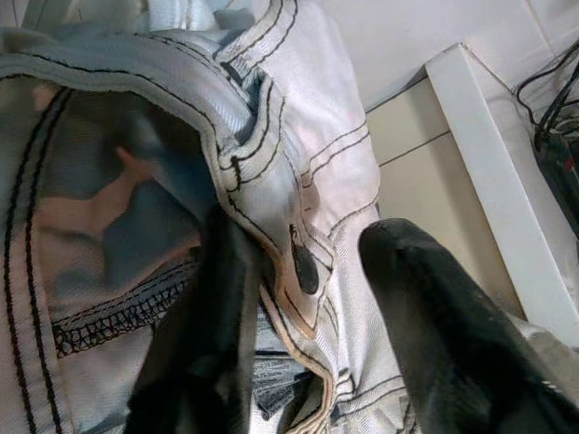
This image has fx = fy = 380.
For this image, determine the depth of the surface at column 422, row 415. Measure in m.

0.071 m

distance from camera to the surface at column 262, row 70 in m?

0.105 m

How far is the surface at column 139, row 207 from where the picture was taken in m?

0.103 m

